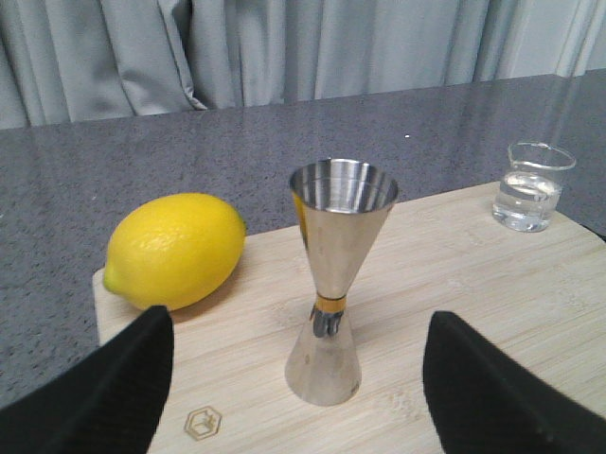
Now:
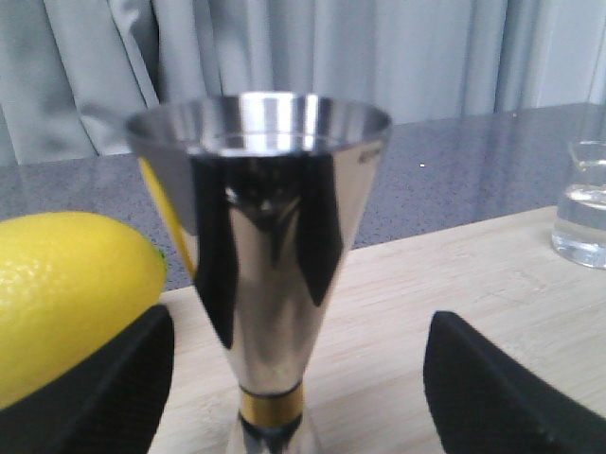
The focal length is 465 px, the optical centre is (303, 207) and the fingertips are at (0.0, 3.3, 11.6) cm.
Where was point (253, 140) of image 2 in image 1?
[335, 181]
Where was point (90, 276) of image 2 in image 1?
[217, 235]
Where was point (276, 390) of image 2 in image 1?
[334, 296]
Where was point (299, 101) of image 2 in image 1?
[359, 165]
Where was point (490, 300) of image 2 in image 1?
[444, 250]
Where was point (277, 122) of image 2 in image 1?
[347, 173]
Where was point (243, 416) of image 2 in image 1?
[316, 308]
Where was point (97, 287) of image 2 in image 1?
[220, 240]
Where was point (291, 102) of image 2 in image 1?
[355, 165]
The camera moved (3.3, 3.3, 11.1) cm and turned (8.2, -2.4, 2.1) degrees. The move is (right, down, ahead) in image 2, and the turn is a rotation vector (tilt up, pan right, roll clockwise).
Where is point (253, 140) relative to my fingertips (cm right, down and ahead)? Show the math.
In image 1: (335, 181)
Lens distortion: small
Corrected for the turn = (335, 181) rotated by (-8.2, 2.4, -2.1) degrees = (355, 246)
Parallax in y = 246 - 140 = 106 px
Pixels from centre = 246 - 207 = 39 px
Depth = (focal length * move down - pixels from centre * move ahead) / parallax = (465 * 3.3 - 39 * 11.1) / 106 = (1534.5 - 432.9) / 106 = 1101.6 / 106 = 10.4 cm
Right of the camera = (x - centre x) * depth / focal length = (253 - 303) * 10.4 / 465 = -1.1 cm
Down from the camera = (y - centre y) * depth / focal length = (140 - 207) * 10.4 / 465 = -1.5 cm
From the fingertips = (right, down, depth) - fingertips = (-1.1, -1.5, 10.4) - (0.0, 3.3, 11.6) = (-1.1, -4.8, -1.2) cm
If I closed now, would that point be between the fingertips? no
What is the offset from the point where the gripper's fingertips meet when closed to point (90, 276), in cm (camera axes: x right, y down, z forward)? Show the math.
In image 1: (217, 235)
Lens distortion: small
Corrected for the turn = (217, 235) rotated by (-8.2, 2.4, -2.1) degrees = (238, 305)
Parallax in x = 238 - 90 = 148 px
Pixels from centre = 238 - 303 = -65 px
Depth = (focal length * move right - pixels from centre * move ahead) / parallax = (465 * 3.3 - (-65) * 11.1) / 148 = (1534.5 - (-721.5)) / 148 = 2256 / 148 = 15.2 cm
Right of the camera = (x - centre x) * depth / focal length = (90 - 303) * 15.2 / 465 = -7.0 cm
Down from the camera = (y - centre y) * depth / focal length = (276 - 207) * 15.2 / 465 = 2.3 cm
From the fingertips = (right, down, depth) - fingertips = (-7.0, 2.3, 15.2) - (0.0, 3.3, 11.6) = (-7.0, -1.0, 3.6) cm
If I closed now, would that point be between the fingertips? no
